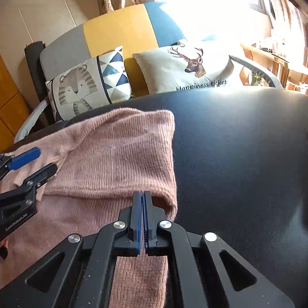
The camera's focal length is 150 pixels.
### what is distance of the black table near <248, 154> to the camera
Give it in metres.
0.179 m

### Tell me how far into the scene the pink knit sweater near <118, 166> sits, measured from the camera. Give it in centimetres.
17.8 cm

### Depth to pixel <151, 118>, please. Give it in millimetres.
220 mm

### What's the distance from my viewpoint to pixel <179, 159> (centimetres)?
19.4 cm

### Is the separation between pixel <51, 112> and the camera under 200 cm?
yes

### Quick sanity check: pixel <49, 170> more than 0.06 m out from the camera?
yes

